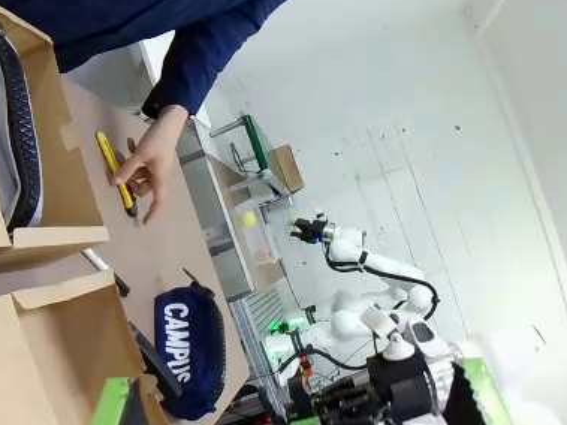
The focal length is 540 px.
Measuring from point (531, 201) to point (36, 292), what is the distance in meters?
3.32

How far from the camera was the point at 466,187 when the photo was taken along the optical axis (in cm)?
326.0

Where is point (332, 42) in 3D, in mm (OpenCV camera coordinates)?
(320, -1098, 3388)

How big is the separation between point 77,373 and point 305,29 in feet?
9.74

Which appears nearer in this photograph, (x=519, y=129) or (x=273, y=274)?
(x=273, y=274)

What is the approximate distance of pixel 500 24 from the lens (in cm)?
299.7

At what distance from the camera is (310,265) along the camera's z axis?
324.0cm

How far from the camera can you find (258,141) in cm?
212.6

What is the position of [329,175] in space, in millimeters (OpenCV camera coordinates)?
(291, -231, 3391)

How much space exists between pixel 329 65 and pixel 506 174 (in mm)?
1330

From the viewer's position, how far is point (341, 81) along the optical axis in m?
3.43

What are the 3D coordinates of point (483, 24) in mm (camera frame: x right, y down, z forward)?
(1289, -1218, 3202)

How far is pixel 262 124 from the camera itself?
348.5 centimetres

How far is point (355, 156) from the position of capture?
132.95 inches

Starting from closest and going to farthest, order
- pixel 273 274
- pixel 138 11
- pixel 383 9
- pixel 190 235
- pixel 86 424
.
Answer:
pixel 86 424
pixel 138 11
pixel 190 235
pixel 273 274
pixel 383 9

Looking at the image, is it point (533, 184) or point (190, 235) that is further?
point (533, 184)

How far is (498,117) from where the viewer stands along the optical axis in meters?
3.28

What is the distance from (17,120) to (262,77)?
3.20 m

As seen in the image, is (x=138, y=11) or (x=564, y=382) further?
(x=564, y=382)

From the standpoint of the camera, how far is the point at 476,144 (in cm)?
327.9

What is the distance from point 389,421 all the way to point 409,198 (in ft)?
9.10

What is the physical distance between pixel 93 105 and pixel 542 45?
2.57m

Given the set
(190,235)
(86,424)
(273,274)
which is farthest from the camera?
(273,274)
